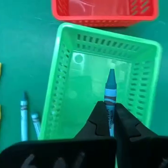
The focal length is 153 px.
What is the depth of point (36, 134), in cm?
20.4
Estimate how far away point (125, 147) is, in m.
0.069
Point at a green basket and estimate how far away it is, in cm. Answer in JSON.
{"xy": [145, 84], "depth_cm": 17.4}
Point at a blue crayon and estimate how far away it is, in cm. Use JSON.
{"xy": [110, 95], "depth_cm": 9.9}
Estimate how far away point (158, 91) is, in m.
0.221
